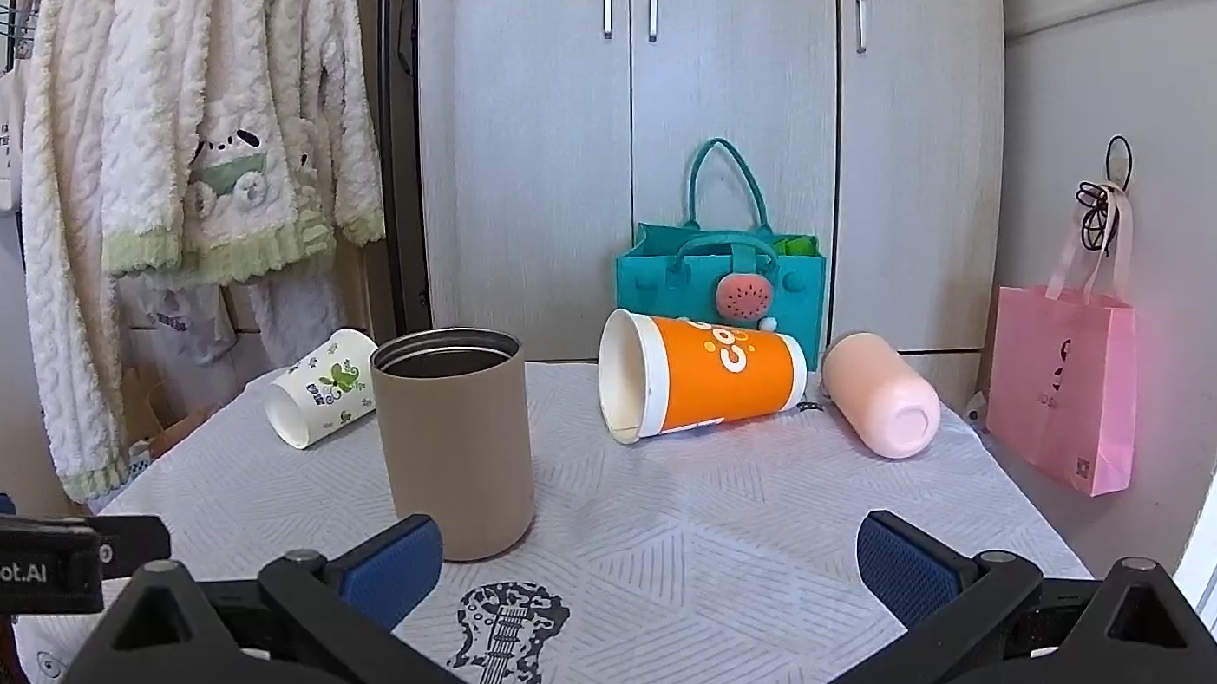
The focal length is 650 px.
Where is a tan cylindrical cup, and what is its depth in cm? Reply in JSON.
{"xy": [455, 441], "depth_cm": 27.6}
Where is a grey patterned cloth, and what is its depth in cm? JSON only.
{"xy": [727, 532], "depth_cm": 33.1}
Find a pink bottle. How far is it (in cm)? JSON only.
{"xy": [883, 405], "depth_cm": 39.3}
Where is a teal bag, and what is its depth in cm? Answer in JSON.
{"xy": [723, 279], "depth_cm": 86.1}
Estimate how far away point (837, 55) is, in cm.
95.3
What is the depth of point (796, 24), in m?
0.933
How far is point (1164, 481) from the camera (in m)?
0.630
